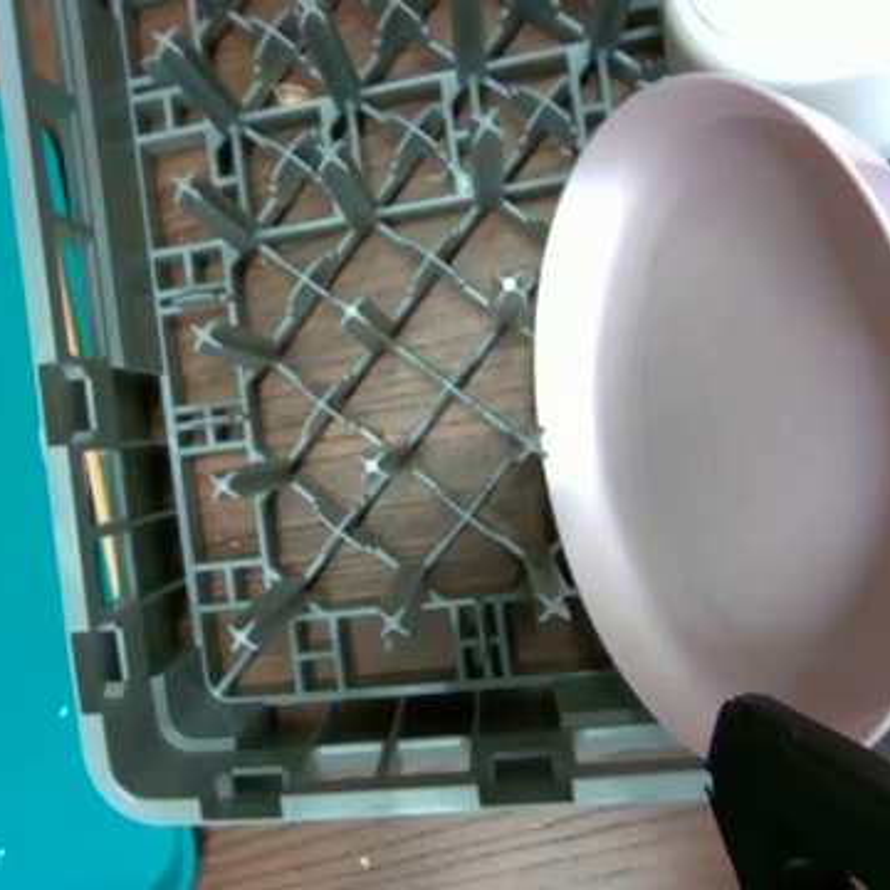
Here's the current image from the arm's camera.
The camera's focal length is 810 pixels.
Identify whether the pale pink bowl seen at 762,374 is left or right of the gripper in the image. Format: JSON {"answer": "right"}
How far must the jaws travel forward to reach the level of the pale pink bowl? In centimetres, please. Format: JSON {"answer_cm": 13.3}
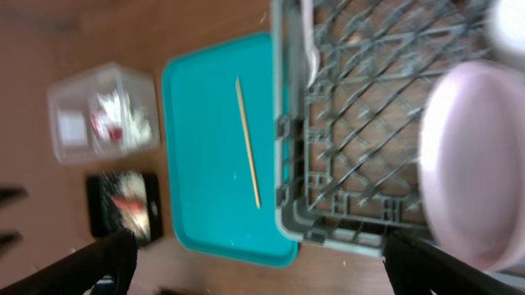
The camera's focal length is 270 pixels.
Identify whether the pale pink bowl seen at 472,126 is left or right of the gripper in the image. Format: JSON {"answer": "right"}
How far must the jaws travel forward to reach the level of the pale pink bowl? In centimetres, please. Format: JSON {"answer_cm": 16.9}
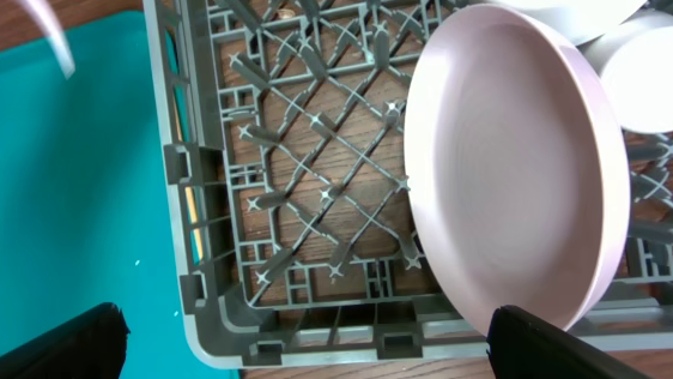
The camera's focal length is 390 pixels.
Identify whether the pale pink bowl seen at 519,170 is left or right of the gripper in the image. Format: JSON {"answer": "right"}
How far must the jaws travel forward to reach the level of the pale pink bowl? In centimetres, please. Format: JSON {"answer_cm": 12.8}
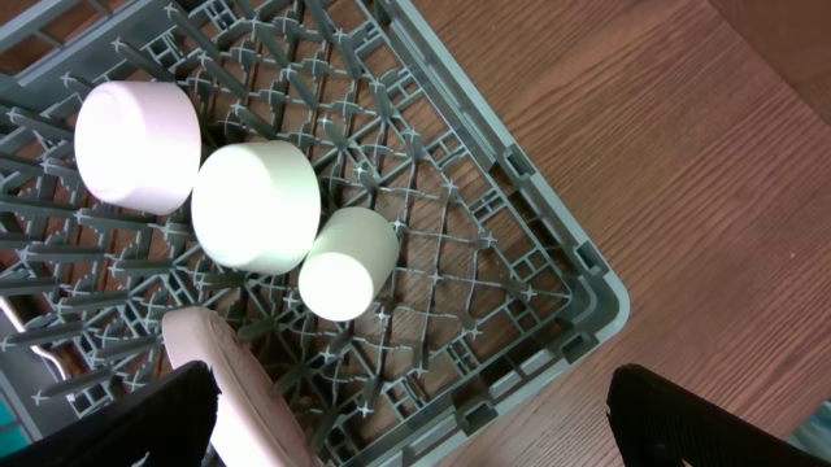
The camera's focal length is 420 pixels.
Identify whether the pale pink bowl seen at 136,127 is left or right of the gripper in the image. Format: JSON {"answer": "left"}
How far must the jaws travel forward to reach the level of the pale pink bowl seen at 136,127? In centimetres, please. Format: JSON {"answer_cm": 25.5}
